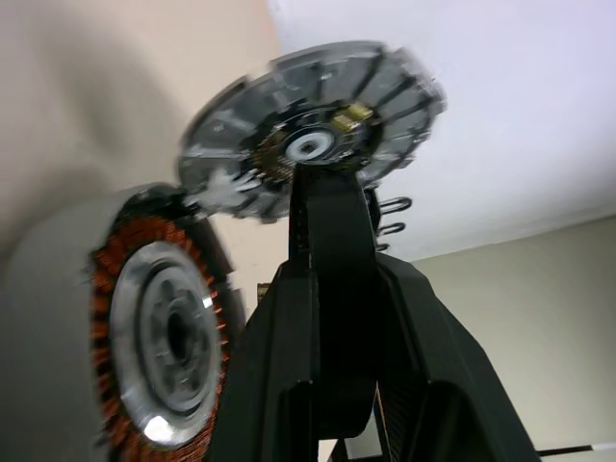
For the point at (x=91, y=371) versus the point at (x=205, y=411), the deeper object is the point at (x=205, y=411).
The actual distance between the point at (x=155, y=258) and the point at (x=115, y=131) is close to 2.6 in.
The distance separating the point at (x=102, y=447) and the point at (x=205, y=411) is roughly 2.0 in.
